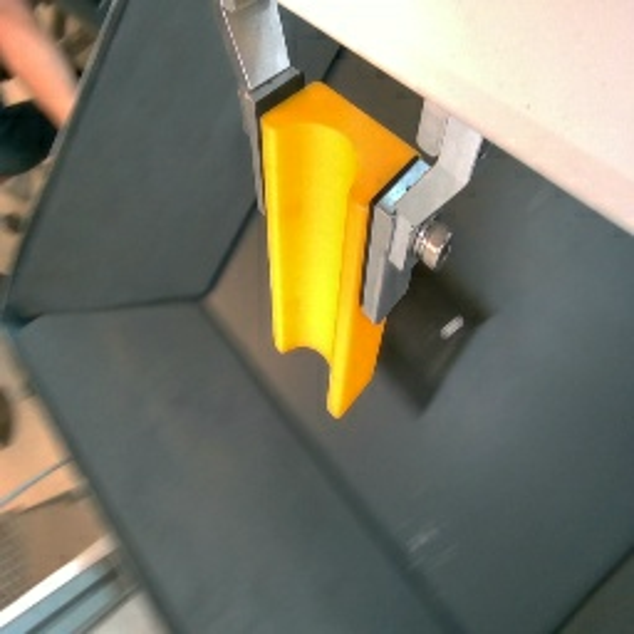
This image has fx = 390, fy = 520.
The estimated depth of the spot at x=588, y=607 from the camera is 37.3 centimeters.
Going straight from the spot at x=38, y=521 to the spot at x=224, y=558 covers 48.4 centimeters.
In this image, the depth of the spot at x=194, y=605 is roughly 39.0 centimeters.
